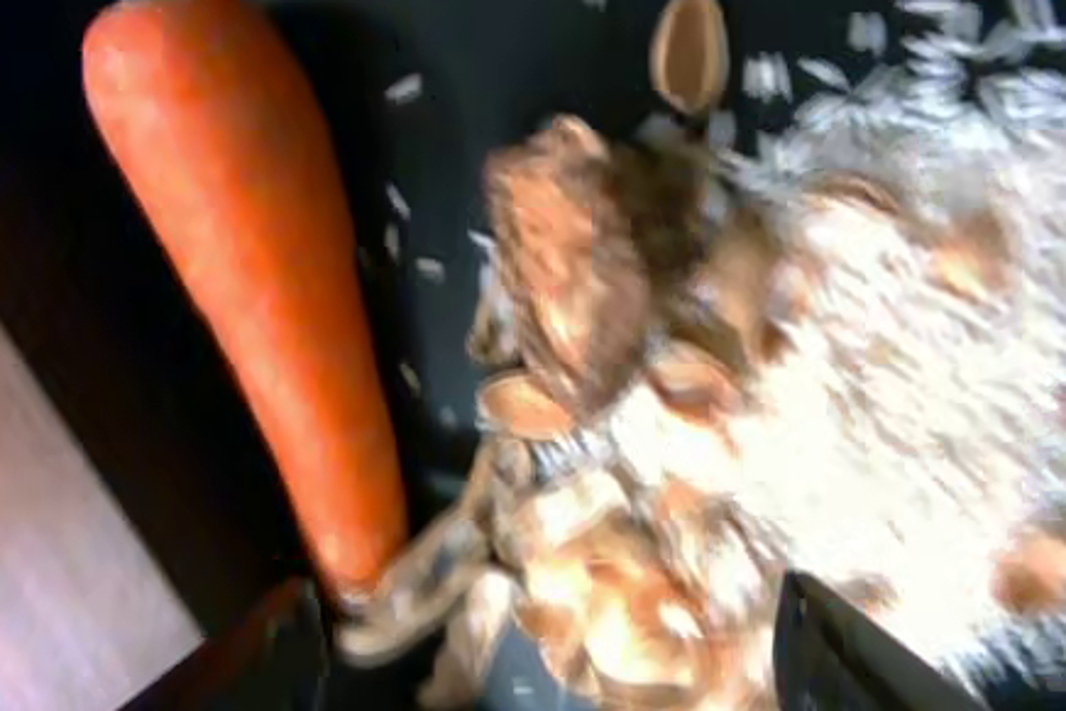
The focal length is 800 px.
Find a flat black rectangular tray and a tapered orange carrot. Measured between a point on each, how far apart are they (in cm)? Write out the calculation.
Flat black rectangular tray: at (477, 42), depth ≈ 13.7 cm
Tapered orange carrot: at (248, 262), depth ≈ 12.8 cm
Difference across the image ≈ 5.3 cm
Depth difference = 13.7 - 12.8 = 0.9 cm
Distance = √(difference across the image² + depth difference²) = √(5.3² + 0.9²) = 5.4 cm
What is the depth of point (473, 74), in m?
0.139
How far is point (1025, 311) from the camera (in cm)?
13.8
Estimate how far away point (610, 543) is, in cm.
16.5
